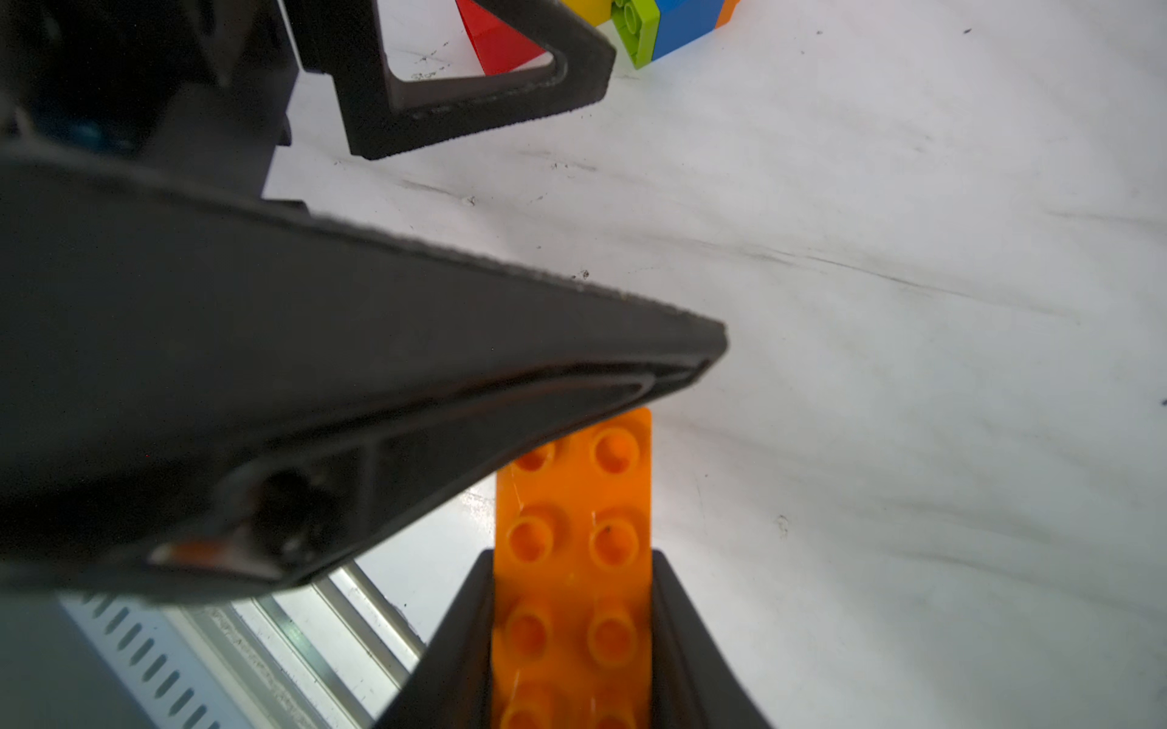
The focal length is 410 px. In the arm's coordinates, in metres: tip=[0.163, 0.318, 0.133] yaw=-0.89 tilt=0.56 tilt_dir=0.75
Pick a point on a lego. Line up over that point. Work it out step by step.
Lego: pixel (573, 499)
Going straight down, the gripper lands at: (572, 582)
Error right in the image ≈ 0.001 m
Error up in the image ≈ 0.022 m
Image right, in the arm's axes = (cos(yaw), sin(yaw)) = (cos(-0.89), sin(-0.89)) = (0.629, -0.777)
Image up, in the arm's axes = (-sin(yaw), cos(yaw)) = (0.777, 0.629)
Move = error right × image right + error up × image up = 0.001 × (0.629, -0.777) + 0.022 × (0.777, 0.629) = (0.018, 0.013) m
New position = tip + move = (0.163, 0.318) + (0.018, 0.013) = (0.181, 0.331) m
Distance to move = √(0.018² + 0.013²) = 0.022 m
Already lined up (within 0.02 m)? 0.022 ≥ 0.02, so no
